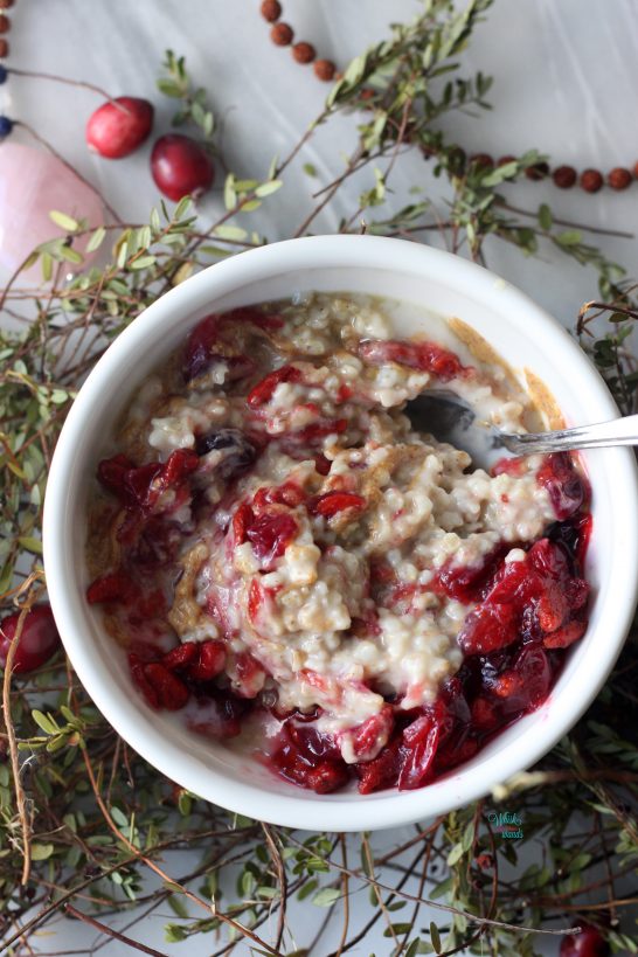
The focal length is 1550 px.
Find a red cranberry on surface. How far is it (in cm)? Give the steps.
Position in the image: (181, 166)
Opposite edges: (159, 138), (201, 193)
Size in pixels = √((201 − 159)² + (193 − 138)²) = 69 px
Actual size ≈ 1.8 cm
Depth = focal length × actual size ÷ size in pixels = 1550 × 1.8 ÷ 69 = 40.4 cm
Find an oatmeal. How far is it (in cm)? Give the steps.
Position in the image: (333, 547)
Opposite edges: (144, 386), (529, 708)
Size in pixels = √((529 − 144)² + (708 − 386)²) = 502 px
Actual size ≈ 11.3 cm
Depth = focal length × actual size ÷ size in pixels = 1550 × 11.3 ÷ 502 = 34.9 cm
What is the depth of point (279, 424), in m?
0.349
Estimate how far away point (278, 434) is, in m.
0.351
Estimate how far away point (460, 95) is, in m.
0.406
